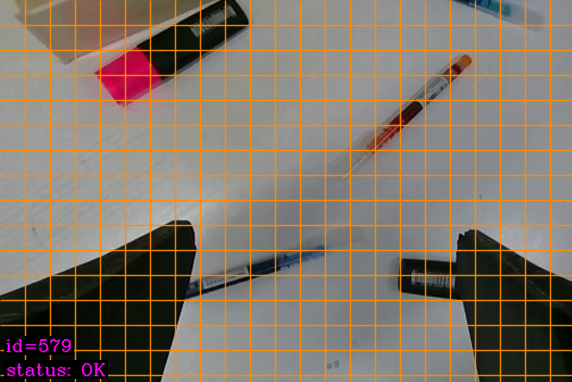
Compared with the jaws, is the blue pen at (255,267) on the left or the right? Left
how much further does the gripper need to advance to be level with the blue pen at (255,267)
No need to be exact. Approx. 78 millimetres
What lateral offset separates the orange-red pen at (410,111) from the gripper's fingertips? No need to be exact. Right: 55 millimetres
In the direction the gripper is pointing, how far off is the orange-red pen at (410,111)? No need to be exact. Approx. 186 millimetres
